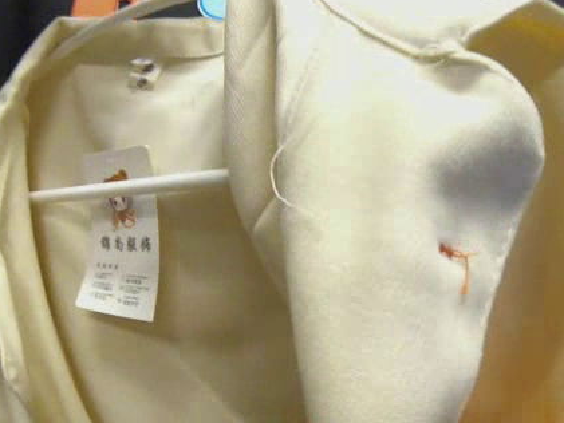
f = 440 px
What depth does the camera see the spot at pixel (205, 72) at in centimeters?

22

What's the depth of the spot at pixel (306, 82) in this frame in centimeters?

11

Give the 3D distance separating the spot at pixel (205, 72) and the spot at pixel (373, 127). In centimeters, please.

15

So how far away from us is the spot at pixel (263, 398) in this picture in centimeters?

21

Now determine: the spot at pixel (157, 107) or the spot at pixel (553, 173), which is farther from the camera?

spot at pixel (157, 107)

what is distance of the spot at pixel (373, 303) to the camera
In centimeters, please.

9

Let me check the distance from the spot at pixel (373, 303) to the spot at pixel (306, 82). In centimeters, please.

7

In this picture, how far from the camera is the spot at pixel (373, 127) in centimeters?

10

